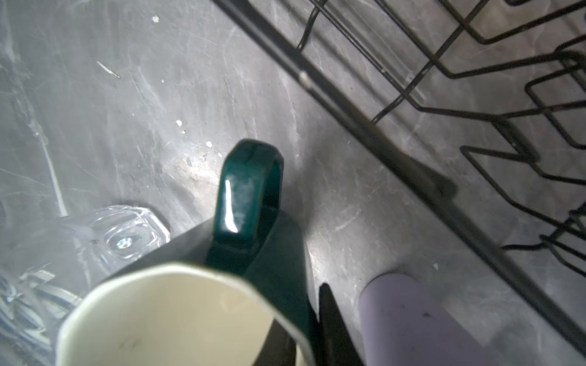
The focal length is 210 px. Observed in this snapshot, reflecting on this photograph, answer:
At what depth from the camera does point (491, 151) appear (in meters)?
0.158

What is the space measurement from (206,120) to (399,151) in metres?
0.151

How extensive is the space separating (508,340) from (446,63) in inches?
9.30

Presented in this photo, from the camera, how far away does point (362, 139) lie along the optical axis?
0.159m

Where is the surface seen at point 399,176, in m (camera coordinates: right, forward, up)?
(0.074, 0.164, 0.000)

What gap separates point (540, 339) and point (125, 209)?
0.382 m

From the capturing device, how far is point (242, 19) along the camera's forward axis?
0.147m

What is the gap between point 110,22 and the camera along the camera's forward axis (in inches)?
5.85

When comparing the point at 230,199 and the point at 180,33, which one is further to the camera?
the point at 180,33

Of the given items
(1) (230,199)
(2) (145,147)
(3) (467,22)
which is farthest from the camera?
(2) (145,147)

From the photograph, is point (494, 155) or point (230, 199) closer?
point (230, 199)

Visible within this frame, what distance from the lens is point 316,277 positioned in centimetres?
17.8

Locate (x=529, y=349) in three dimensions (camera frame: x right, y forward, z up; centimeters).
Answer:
(20.4, 18.8, -15.0)

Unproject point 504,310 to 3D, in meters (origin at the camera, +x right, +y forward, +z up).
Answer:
(0.175, 0.182, -0.112)

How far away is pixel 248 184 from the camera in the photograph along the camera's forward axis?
0.224 ft

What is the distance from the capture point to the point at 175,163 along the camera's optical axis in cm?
16.4

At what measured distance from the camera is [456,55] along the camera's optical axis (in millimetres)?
147

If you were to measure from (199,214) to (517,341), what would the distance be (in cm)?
30.3

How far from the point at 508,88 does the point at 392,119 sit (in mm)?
85

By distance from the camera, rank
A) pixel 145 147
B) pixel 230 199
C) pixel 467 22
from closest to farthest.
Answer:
pixel 230 199 < pixel 467 22 < pixel 145 147

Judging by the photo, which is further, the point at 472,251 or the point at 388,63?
the point at 472,251

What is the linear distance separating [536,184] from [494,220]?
4.0 centimetres

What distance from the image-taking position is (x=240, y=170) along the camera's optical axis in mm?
69
